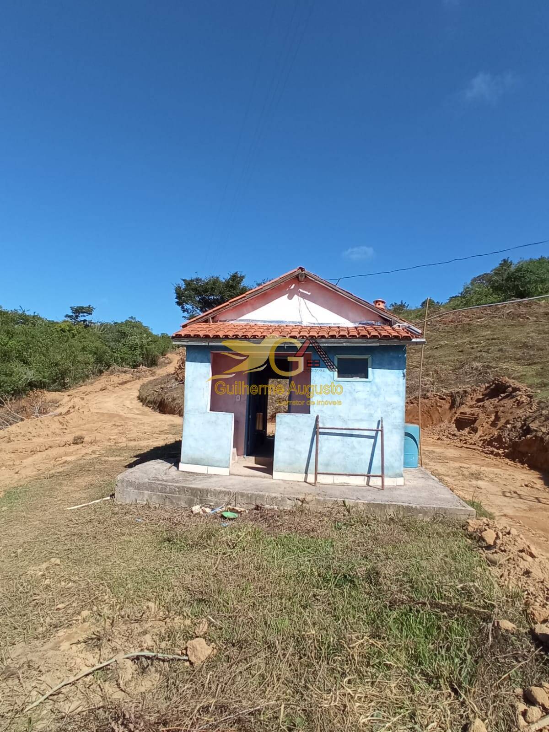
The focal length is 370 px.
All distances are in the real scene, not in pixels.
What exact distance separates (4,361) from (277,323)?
20091 millimetres

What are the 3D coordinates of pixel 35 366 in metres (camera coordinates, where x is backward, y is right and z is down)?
(-22.53, -14.61, 0.04)

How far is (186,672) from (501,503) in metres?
7.55

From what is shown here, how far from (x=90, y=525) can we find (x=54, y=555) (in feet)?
3.15

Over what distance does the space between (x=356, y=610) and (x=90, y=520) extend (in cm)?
470

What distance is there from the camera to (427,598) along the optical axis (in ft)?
12.6

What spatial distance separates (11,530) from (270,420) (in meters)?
12.4

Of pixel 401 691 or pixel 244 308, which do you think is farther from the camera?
pixel 244 308

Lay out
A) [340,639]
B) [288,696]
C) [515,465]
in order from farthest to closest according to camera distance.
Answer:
[515,465] > [340,639] > [288,696]

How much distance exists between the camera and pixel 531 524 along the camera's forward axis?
6.82 meters

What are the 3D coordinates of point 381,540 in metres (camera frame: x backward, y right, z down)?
(-5.17, 1.51, 2.46)

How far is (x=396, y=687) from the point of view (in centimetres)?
290

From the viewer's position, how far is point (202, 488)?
6.69 metres

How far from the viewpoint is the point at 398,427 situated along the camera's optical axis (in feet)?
23.6

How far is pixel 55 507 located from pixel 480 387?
15.9 meters

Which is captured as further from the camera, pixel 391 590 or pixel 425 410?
pixel 425 410

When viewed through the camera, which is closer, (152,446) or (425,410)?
(152,446)

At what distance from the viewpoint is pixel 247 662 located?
311 centimetres

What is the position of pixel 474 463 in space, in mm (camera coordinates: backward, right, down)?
(-11609, 6317, 3068)

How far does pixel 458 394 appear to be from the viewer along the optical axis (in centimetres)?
1603

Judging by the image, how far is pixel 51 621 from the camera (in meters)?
3.72

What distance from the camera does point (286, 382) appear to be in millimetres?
9531

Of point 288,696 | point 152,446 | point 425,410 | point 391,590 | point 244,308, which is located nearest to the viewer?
point 288,696
